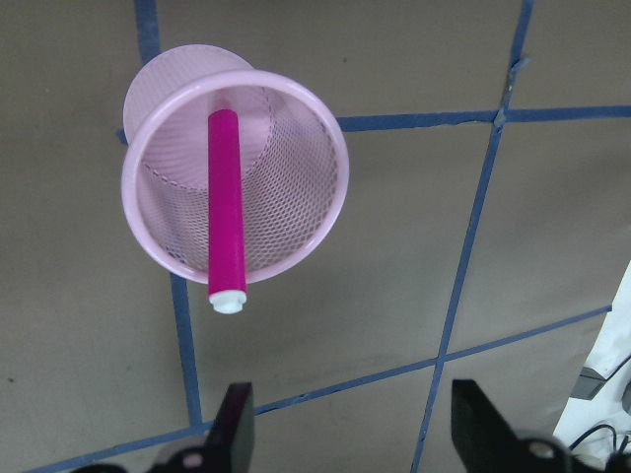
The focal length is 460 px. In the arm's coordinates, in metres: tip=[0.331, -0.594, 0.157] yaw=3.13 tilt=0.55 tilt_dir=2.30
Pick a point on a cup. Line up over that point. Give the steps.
Cup: at (329, 188)
Spot straight below the gripper: (236, 212)
Error right in the image ~ 0.024 m
Error up in the image ~ 0.047 m
Image right, in the arm's axes = (cos(yaw), sin(yaw)) = (cos(3.13), sin(3.13)) = (-1.000, 0.012)
Image up, in the arm's axes = (-sin(yaw), cos(yaw)) = (-0.012, -1.000)
Move = error right * image right + error up * image up = 0.024 * (-1.000, 0.012) + 0.047 * (-0.012, -1.000) = (-0.025, -0.047) m
New position = tip + move = (0.331, -0.594) + (-0.025, -0.047) = (0.306, -0.641) m
Distance to move = sqrt((-0.025)**2 + (-0.047)**2) = 0.053 m
Lined up already (within 0.02 m)? 0.053 >= 0.02, so no
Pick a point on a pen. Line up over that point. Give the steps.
Pen: at (224, 207)
Spot straight below the gripper: (236, 212)
Error right in the image ~ -0.023 m
Error up in the image ~ 0.045 m
Image right, in the arm's axes = (cos(yaw), sin(yaw)) = (cos(3.13), sin(3.13)) = (-1.000, 0.012)
Image up, in the arm's axes = (-sin(yaw), cos(yaw)) = (-0.012, -1.000)
Move = error right * image right + error up * image up = -0.023 * (-1.000, 0.012) + 0.045 * (-0.012, -1.000) = (0.022, -0.045) m
New position = tip + move = (0.331, -0.594) + (0.022, -0.045) = (0.353, -0.639) m
Distance to move = sqrt(0.022**2 + (-0.045)**2) = 0.050 m
Lined up already (within 0.02 m)? 0.050 >= 0.02, so no
